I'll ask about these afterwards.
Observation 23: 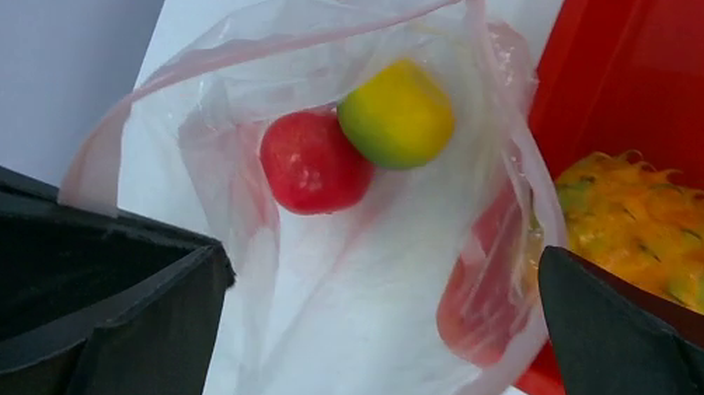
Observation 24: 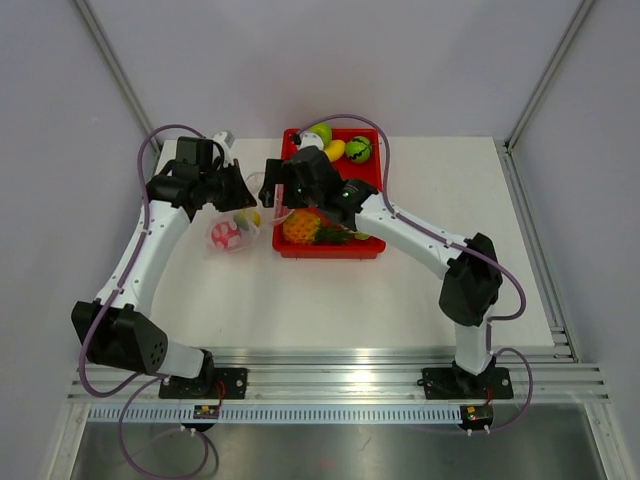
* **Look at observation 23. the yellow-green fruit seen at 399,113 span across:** 6.5 cm
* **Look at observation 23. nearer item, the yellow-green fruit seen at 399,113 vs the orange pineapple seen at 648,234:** the orange pineapple
